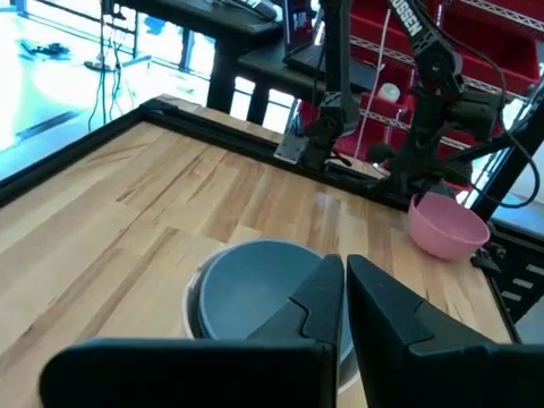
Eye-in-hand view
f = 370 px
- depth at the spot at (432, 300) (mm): 552
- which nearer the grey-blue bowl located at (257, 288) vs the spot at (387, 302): spot at (387, 302)
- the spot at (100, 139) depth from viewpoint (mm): 664
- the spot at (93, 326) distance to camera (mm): 386
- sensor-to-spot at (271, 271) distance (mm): 387
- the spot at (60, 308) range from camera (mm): 394
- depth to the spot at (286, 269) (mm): 390
